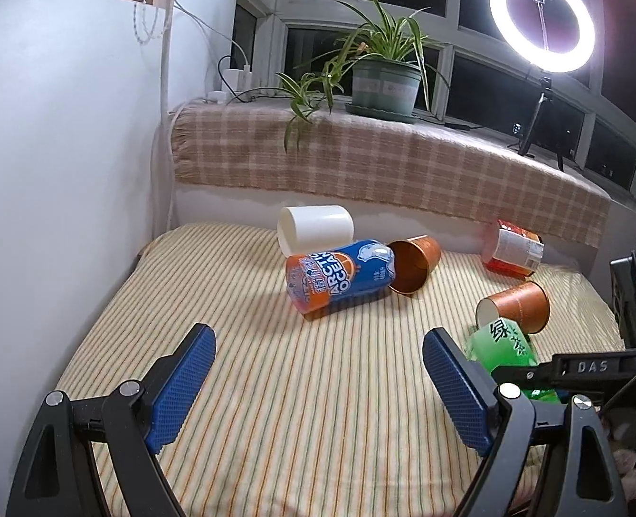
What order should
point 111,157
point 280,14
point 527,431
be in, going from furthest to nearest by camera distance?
point 280,14
point 111,157
point 527,431

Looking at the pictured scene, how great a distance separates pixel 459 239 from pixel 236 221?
40.7 cm

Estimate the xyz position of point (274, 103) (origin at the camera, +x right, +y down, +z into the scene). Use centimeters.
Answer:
(-8.7, -31.2, 52.7)

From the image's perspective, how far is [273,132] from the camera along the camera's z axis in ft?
1.383

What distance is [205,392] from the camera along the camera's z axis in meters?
0.227

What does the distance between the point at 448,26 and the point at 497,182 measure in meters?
0.896

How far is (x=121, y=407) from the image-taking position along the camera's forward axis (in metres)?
0.061

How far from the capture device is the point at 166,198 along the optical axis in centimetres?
47.4

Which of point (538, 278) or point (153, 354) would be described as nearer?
point (153, 354)

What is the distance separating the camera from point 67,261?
25.8 centimetres

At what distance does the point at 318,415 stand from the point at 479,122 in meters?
1.286

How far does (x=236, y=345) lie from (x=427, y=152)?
0.387m

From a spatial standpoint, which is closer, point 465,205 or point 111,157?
point 111,157

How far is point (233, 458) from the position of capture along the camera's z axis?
0.179 metres

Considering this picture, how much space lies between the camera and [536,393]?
17.5cm

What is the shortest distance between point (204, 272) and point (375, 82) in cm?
43.0

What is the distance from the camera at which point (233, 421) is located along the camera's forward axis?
20.8 centimetres

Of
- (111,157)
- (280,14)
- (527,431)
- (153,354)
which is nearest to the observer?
(527,431)

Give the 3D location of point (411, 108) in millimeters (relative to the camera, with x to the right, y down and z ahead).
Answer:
(181, -287, 490)

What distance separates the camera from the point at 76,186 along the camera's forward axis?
10.07 inches

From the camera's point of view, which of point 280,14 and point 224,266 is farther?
point 280,14

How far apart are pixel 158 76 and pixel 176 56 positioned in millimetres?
61

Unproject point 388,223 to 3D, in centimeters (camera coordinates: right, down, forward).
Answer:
(12.1, -6.1, 49.2)
